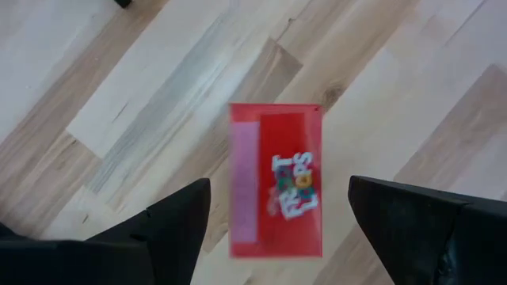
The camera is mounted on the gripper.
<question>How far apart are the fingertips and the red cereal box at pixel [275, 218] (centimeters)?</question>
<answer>1.6</answer>
